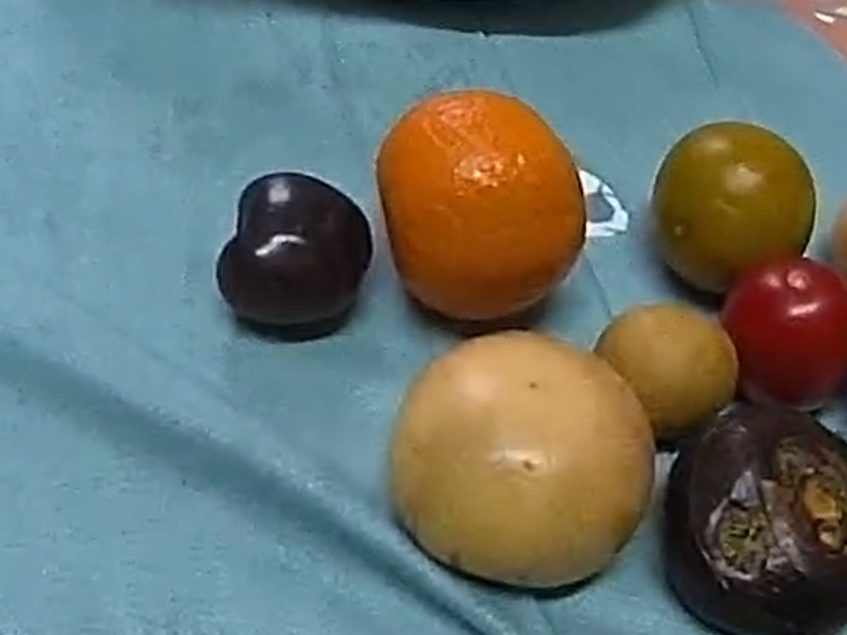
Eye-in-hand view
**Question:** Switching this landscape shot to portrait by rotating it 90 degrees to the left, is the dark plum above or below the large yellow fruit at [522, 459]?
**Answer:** below

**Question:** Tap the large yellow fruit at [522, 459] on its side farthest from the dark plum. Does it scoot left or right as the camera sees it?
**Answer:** left

